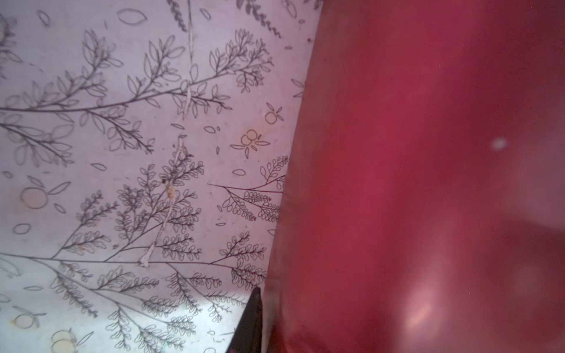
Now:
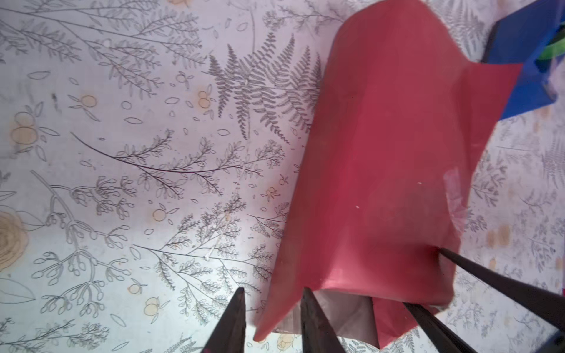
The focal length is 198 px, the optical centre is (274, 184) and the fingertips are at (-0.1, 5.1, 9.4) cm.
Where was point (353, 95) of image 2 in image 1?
out of view
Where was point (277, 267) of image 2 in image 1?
[272, 266]
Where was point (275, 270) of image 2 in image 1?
[270, 271]
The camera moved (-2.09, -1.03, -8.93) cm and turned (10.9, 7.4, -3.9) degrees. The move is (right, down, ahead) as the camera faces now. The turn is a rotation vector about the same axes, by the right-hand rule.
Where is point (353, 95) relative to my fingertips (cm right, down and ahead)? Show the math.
In image 1: out of view, so can't triangulate
Depth by eye ≈ 14.0 cm
Right of the camera ≈ 5.6 cm
Down from the camera ≈ -6.0 cm
Offset = (right, down, depth) - fingertips = (5.6, -6.0, 14.0) - (-0.1, 5.1, 9.4) = (5.7, -11.1, 4.6) cm
Would the fingertips close on that exact spot? no
